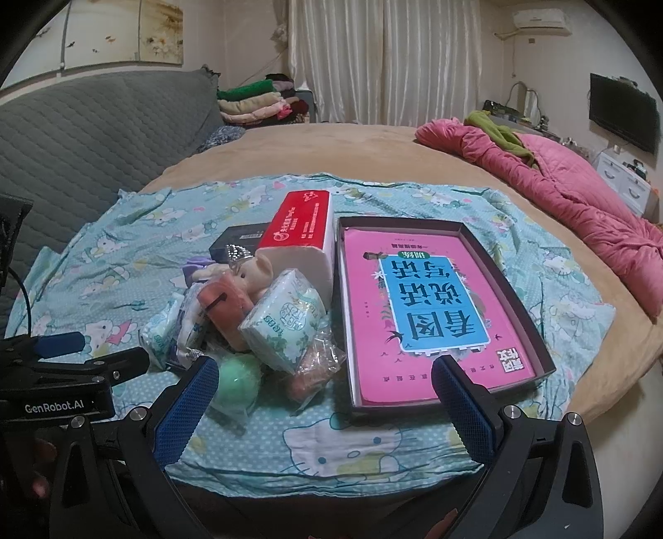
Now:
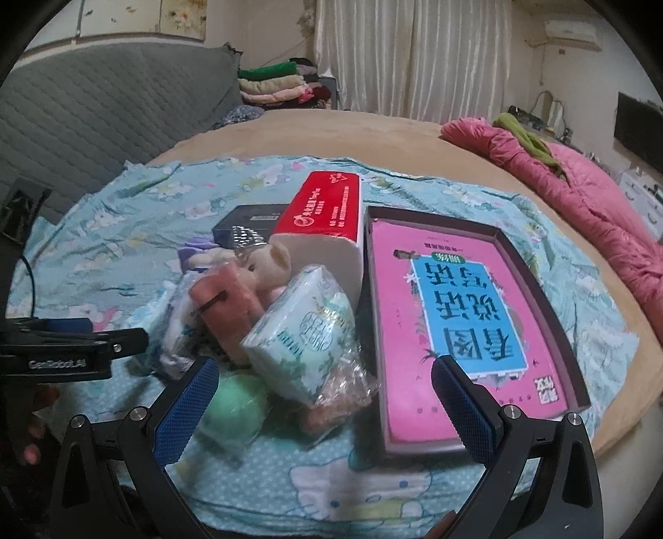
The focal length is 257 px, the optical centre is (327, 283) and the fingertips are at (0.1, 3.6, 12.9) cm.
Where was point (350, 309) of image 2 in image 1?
[320, 300]
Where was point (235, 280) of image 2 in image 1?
[232, 285]
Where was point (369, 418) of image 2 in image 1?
[345, 389]
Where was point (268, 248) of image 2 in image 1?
[254, 259]
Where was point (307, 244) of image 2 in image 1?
[284, 254]
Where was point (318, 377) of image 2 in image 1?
[296, 349]
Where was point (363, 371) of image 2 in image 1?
[332, 345]
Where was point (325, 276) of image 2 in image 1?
[298, 276]
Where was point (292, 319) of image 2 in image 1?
[273, 308]
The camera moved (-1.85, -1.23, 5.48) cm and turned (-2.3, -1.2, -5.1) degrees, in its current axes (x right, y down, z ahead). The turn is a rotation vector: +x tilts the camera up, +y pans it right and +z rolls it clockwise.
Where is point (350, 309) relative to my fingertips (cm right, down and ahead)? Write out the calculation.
In image 1: (320, 300)
Lens distortion: small
Corrected for the turn = (320, 300) rotated by (2.3, 1.2, 5.1) degrees = (324, 289)
Disparity in x = 324 − 350 = -26 px
Pixels from centre = 324 − 327 = -3 px
Depth = (focal length × move right − pixels from centre × move ahead) ÷ disparity = (257 × (-1.85) − (-3) × 5.48) ÷ (-26) = (-475.45 − (-16.44)) ÷ (-26) = -459.01 ÷ (-26) = 17.7 cm
Right of the camera = (x − centre x) × depth ÷ focal length = (350 − 327) × 17.7 ÷ 257 = 1.6 cm
Down from the camera = (y − centre y) × depth ÷ focal length = (309 − 283) × 17.7 ÷ 257 = 1.8 cm
Offset = (right, down, depth) − fingertips = (1.6, 1.8, 17.7) − (0.1, 3.6, 12.9) = (1.5, -1.8, 4.8) cm
Is that point where the fingertips would close? no
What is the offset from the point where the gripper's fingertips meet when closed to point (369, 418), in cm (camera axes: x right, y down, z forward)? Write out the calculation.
In image 1: (345, 389)
Lens distortion: too large to triangulate
Estimated depth ≈ 17.5 cm
Right of the camera ≈ 3.3 cm
Down from the camera ≈ 10.3 cm
Offset = (right, down, depth) − fingertips = (3.3, 10.3, 17.5) − (0.1, 3.6, 12.9) = (3.2, 6.7, 4.6) cm
Is that point where the fingertips would close? no
